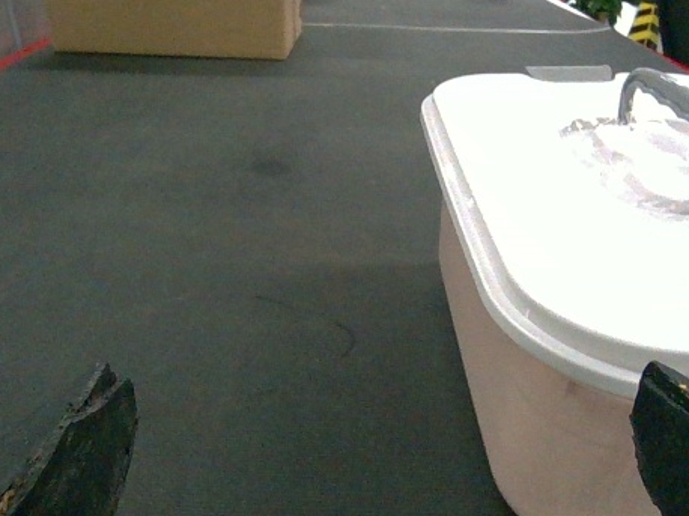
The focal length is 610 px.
(1) I'm trying to tell which is farther from the camera, the point at [136, 379] or the point at [0, 103].
Solution: the point at [0, 103]
(2) Camera-wise, the point at [212, 124] or the point at [504, 268], which is closer?
Solution: the point at [504, 268]
(3) What's the z-distance of the point at [521, 467] from the camera? Use inches.
Solution: 11.4 inches
(4) i need the depth for the point at [537, 78]
Use inches.
Solution: 18.5 inches
(5) Please tell me the depth of the point at [173, 324] as seen from the camera. Use inches.
Solution: 18.1 inches
(6) How distant is the point at [521, 467] from the point at [173, 324]? Use inches.
Solution: 10.9 inches
